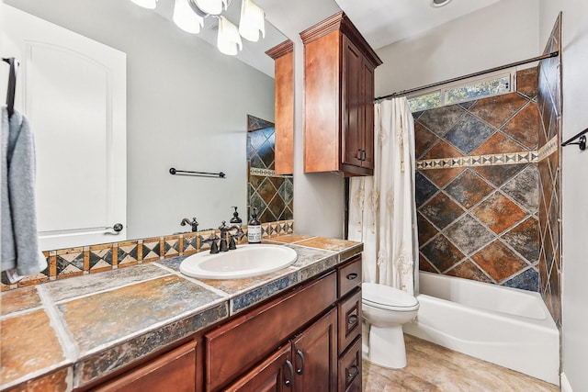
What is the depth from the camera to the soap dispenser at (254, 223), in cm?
129.2
